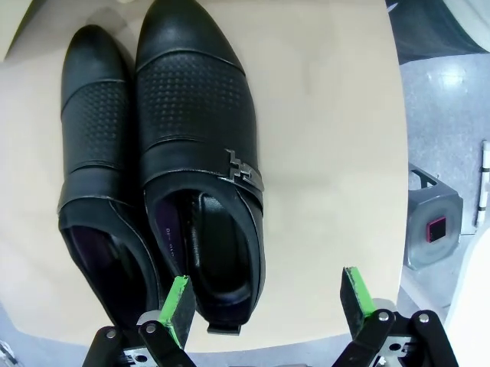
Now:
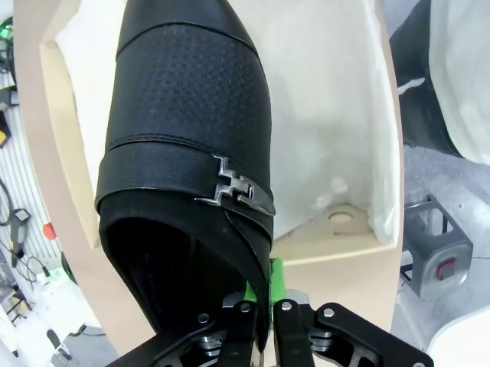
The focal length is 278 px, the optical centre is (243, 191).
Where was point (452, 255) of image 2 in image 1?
[441, 211]
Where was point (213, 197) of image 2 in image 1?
moved
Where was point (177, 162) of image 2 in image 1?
moved
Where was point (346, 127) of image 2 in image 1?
out of view
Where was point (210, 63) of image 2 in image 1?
moved
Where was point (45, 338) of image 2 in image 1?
out of view
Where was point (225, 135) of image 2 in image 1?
moved
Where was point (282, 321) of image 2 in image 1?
on the gripper
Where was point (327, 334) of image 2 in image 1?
on the gripper
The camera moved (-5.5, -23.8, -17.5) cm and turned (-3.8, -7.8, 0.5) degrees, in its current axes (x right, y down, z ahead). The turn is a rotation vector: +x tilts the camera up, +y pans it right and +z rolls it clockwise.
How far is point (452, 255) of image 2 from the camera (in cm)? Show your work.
In image 1: (441, 211)
Lens distortion: too large to triangulate
Depth ≈ 83.9 cm
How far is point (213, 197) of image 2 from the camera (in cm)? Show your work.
In image 1: it moved, so can't triangulate
Depth ≈ 10.1 cm
